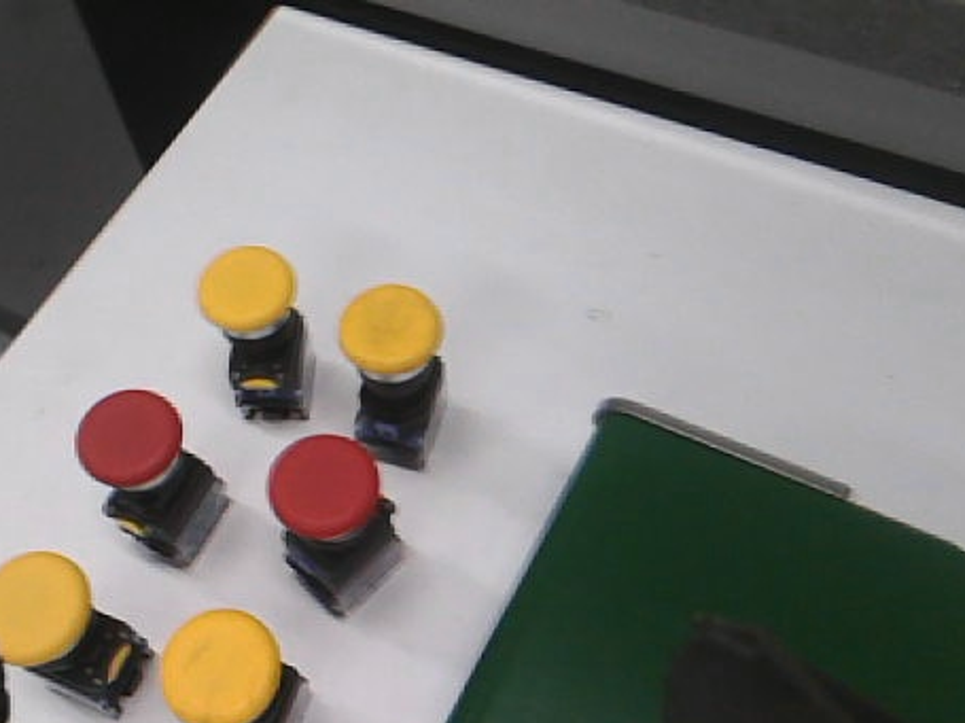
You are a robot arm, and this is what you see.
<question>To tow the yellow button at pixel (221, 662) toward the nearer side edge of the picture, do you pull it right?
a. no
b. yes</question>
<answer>a</answer>
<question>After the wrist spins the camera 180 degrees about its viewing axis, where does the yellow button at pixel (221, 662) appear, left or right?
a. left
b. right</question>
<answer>b</answer>
